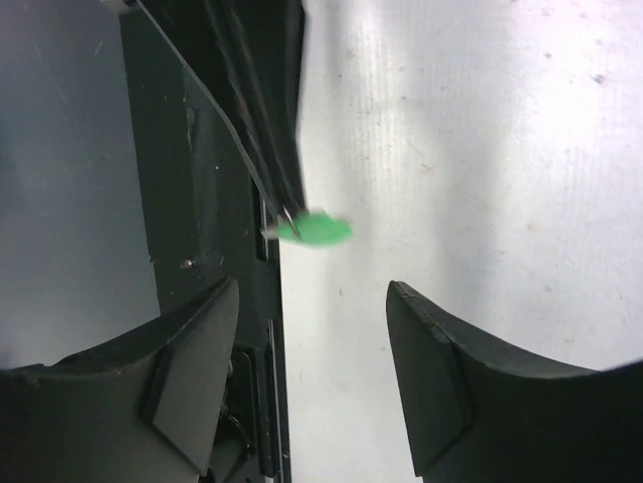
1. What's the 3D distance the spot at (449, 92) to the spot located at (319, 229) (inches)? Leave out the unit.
6.9
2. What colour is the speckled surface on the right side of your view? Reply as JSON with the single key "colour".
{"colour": "white"}
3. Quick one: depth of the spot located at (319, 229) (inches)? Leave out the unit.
5.6
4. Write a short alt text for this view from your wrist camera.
Two dark gripper fingers above a speckled white surface, with a small green object near its edge.
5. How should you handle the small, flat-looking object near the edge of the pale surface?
Grip it gently, without knocking it off the edge.
